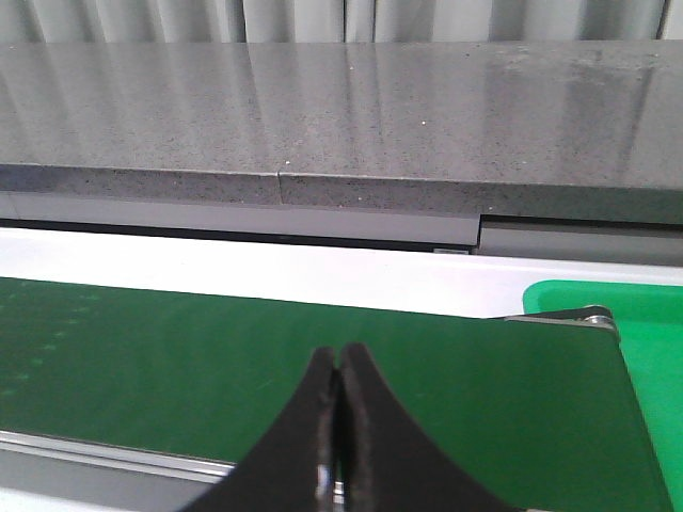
Which of the spot at pixel (x=235, y=402) or the spot at pixel (x=254, y=185) is the shorter distance from the camera?
Answer: The spot at pixel (x=235, y=402).
Let me know the depth of the spot at pixel (x=508, y=267).
Answer: Approximately 57.6 centimetres.
Depth of the spot at pixel (x=104, y=171) from the viewer?
Answer: About 61.5 centimetres from the camera.
The spot at pixel (x=623, y=416) is how far from the camera?
Answer: 32.3 centimetres, roughly.
How far does the spot at pixel (x=499, y=181) lie from the point of view of this shot?
Answer: Roughly 54.0 centimetres.
I need to know if the spot at pixel (x=528, y=129) is closer than 31 centimetres to the camera.
Answer: No.
Let me check the distance from the spot at pixel (x=528, y=129) to the spot at pixel (x=499, y=181).
Answer: They're about 15.9 centimetres apart.
